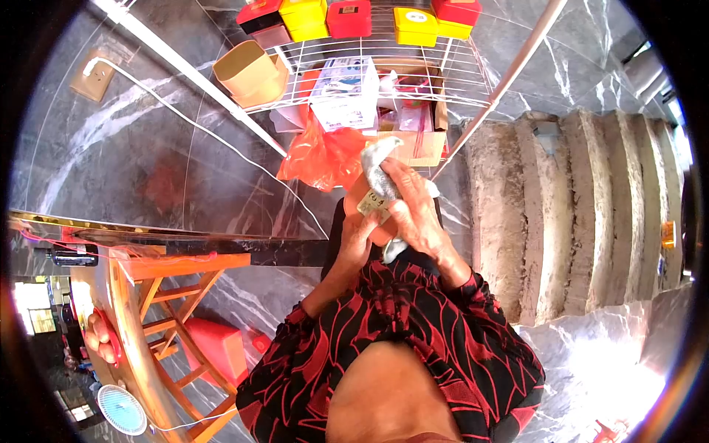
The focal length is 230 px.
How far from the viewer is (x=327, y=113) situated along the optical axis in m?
0.497

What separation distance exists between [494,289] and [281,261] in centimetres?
117.8

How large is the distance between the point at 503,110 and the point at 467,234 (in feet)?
2.368

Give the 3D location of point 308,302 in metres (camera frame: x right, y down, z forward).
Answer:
(-0.083, 0.147, 0.391)

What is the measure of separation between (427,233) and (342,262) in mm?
149

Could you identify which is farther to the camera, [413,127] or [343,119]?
[413,127]

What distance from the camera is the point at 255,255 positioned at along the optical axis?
1264 mm

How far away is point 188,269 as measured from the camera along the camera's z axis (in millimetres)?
762

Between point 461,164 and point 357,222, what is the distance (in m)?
1.053

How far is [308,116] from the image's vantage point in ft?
1.582

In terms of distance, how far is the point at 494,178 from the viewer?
1.039 m

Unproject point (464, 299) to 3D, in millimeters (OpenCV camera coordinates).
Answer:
(200, 139, 360)

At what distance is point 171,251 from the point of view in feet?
4.356

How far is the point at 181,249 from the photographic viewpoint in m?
1.285

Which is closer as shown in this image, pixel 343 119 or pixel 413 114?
pixel 343 119

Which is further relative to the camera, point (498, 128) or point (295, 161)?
point (498, 128)

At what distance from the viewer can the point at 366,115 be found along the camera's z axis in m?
0.500

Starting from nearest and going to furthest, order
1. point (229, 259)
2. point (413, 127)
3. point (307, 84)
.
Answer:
point (307, 84) < point (413, 127) < point (229, 259)

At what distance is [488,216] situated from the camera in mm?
1038

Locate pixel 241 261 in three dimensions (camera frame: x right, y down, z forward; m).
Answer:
(-0.627, 0.221, 1.144)

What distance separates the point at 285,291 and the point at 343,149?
91.2 cm

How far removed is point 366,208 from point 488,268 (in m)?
0.956

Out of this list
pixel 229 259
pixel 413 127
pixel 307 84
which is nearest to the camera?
pixel 307 84
